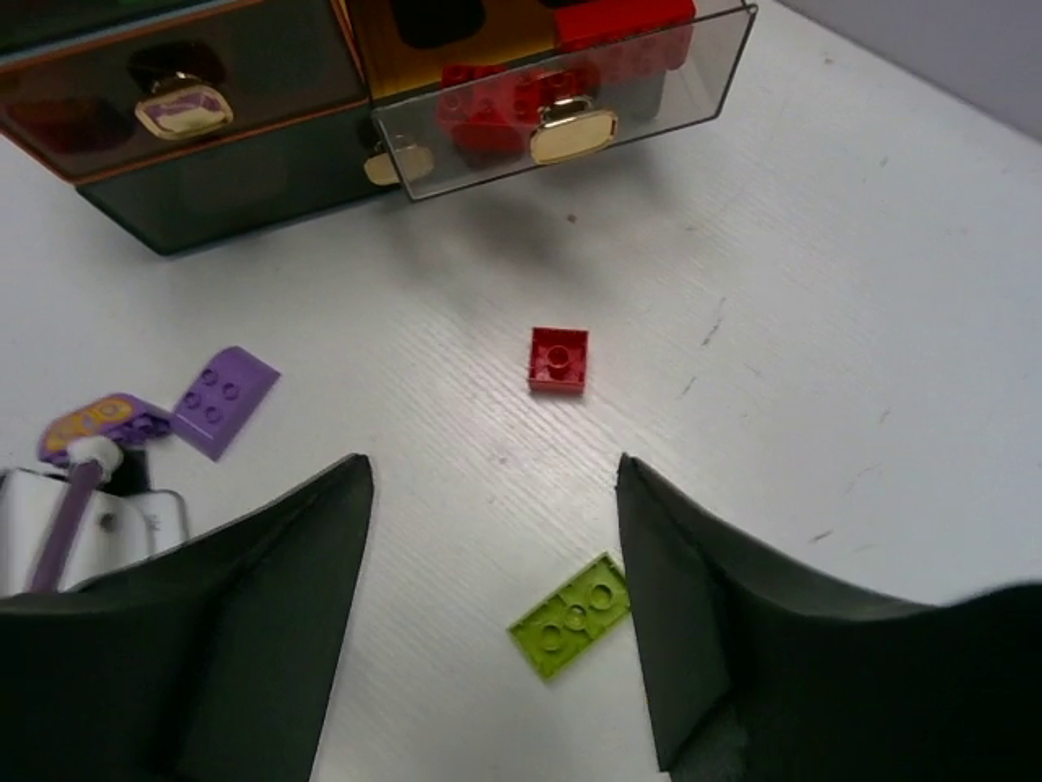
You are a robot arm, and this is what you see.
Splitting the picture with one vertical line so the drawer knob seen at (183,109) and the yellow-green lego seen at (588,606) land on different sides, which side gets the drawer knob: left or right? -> left
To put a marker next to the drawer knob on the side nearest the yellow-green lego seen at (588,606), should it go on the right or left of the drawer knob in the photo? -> right
